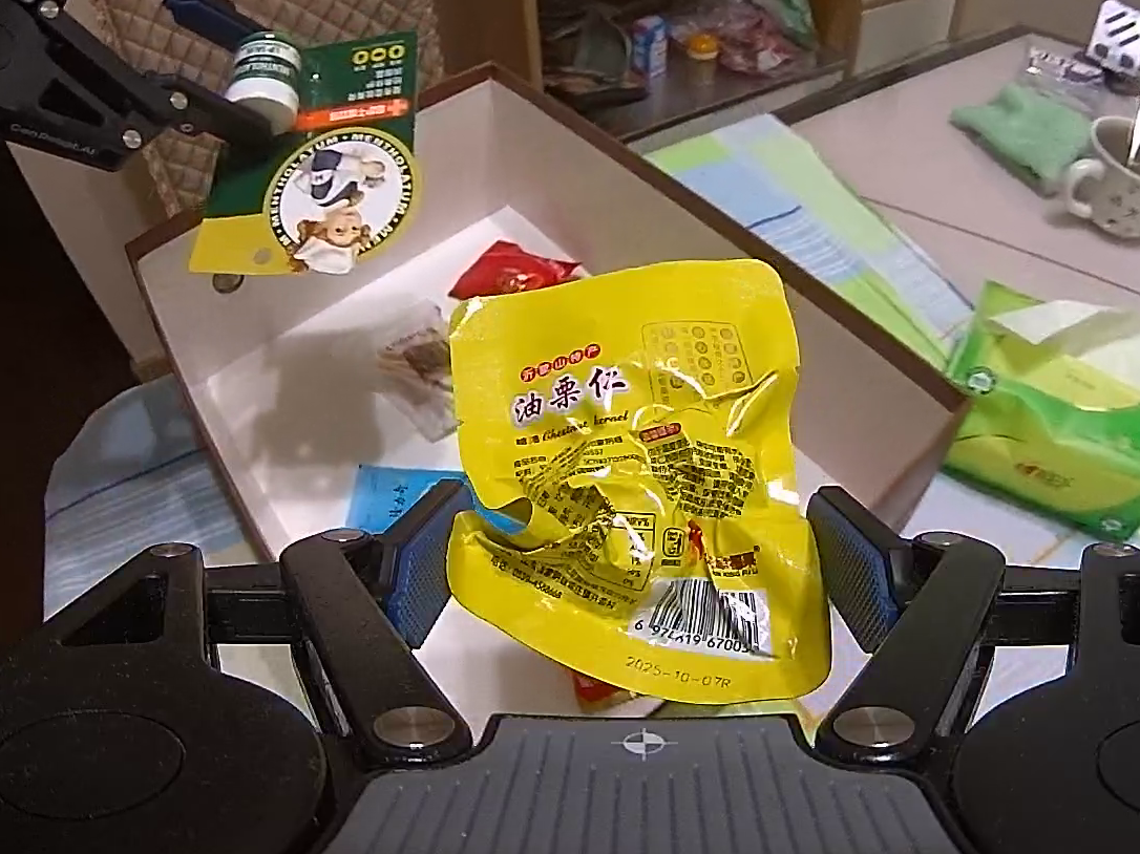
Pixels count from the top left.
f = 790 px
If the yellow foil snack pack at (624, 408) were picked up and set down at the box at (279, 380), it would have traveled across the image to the left.
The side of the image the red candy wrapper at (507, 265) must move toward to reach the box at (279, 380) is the left.
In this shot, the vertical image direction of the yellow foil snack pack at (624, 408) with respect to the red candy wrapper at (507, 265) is down.
